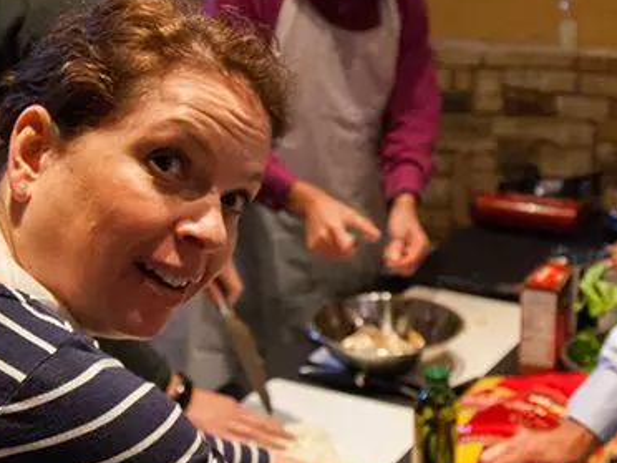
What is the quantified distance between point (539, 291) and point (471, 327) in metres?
0.27

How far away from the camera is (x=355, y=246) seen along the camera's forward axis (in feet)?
8.35

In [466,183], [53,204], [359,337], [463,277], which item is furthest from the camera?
[466,183]

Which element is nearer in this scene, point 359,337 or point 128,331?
point 128,331

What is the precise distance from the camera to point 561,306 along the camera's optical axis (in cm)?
199

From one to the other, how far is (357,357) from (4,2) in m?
0.80

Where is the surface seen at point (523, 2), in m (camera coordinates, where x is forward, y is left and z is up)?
(4.75, -0.91, 0.97)

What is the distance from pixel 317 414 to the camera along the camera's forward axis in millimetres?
1853

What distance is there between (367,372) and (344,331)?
21 cm

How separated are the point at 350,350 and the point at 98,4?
3.31 ft

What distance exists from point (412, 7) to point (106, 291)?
2153mm

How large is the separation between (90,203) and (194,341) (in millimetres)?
1868

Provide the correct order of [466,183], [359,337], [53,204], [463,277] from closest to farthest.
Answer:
[53,204] < [359,337] < [463,277] < [466,183]

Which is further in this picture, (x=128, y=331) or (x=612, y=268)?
(x=612, y=268)

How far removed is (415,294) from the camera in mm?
2373

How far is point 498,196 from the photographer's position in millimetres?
2952

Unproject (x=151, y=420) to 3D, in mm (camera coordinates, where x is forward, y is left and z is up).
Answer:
(889, 119, -145)

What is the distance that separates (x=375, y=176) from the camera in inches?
121

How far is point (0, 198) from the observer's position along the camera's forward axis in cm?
101

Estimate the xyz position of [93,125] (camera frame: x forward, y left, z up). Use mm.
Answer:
(960, 178, 89)

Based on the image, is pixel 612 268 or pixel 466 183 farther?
pixel 466 183

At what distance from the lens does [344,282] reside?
2.65m

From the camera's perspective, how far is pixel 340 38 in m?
2.90
